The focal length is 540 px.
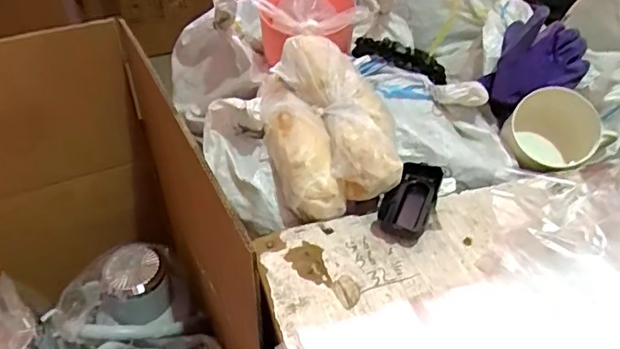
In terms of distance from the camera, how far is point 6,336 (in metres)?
0.78

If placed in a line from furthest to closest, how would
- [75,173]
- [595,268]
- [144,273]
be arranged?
[75,173] > [144,273] > [595,268]

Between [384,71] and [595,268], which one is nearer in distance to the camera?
[595,268]

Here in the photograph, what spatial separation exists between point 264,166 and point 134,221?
20.38 inches

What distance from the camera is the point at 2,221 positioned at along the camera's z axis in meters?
0.94

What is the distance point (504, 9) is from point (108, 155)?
680 mm

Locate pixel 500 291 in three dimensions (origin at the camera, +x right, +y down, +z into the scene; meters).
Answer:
(0.184, 0.113, 0.527)

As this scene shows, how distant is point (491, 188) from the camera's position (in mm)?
640

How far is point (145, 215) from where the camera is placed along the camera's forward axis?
105.3cm

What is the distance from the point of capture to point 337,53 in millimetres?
638

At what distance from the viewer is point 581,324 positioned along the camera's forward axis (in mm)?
480

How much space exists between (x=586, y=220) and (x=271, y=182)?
1.135 ft

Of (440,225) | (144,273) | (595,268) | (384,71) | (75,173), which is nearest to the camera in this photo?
(595,268)

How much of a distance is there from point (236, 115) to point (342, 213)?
0.17m

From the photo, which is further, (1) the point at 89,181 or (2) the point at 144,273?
(1) the point at 89,181

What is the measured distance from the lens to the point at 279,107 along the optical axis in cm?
63.4

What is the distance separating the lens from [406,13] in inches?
39.78

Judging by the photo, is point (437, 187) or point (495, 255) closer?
point (495, 255)

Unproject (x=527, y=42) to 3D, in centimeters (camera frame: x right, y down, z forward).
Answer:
(29.6, -18.0, 74.2)

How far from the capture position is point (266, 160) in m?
0.63

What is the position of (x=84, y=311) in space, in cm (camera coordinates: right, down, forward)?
(-33.2, 20.1, 80.3)

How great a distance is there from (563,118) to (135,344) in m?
0.66

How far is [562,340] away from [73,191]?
2.662 ft
